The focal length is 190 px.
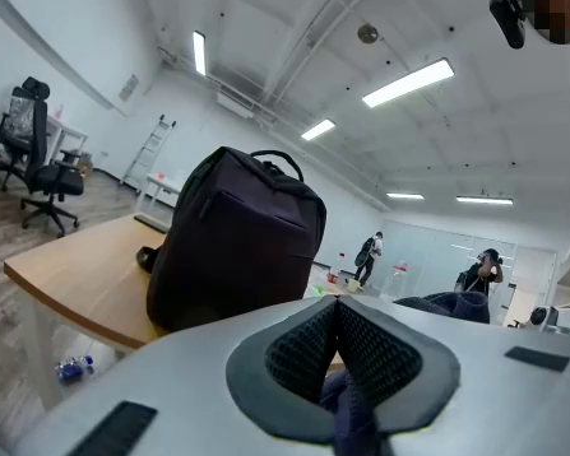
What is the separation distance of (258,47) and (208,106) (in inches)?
86.91

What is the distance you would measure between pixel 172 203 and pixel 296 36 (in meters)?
4.329

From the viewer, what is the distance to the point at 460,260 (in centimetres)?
361.0

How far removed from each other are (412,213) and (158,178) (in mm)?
6398

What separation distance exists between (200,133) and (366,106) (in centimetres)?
393.7

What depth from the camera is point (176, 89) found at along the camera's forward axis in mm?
3985

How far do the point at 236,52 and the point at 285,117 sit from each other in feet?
6.031

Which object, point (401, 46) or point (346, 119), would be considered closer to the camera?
point (401, 46)

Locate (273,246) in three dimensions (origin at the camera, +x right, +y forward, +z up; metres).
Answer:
(-0.022, 0.373, -0.035)

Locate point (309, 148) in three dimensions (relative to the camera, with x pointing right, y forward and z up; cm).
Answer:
(60.4, 500.0, 218.5)

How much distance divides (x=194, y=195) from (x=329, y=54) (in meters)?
3.413

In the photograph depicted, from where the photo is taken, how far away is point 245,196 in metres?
0.384

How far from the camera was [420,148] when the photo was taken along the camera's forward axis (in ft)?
11.383

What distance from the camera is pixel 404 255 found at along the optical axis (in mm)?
5047

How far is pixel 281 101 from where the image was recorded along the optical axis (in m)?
4.201

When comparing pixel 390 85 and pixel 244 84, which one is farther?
pixel 244 84

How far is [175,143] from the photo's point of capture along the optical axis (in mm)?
4313

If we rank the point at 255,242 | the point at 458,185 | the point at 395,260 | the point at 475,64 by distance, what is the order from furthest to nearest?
the point at 395,260 > the point at 458,185 > the point at 475,64 > the point at 255,242

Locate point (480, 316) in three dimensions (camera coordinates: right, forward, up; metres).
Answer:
(0.133, 0.090, -0.071)

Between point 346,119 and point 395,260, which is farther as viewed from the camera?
point 395,260

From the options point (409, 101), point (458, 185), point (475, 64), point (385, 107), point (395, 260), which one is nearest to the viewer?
point (475, 64)

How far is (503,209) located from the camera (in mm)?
2907

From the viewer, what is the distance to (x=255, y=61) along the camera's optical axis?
305.3 cm
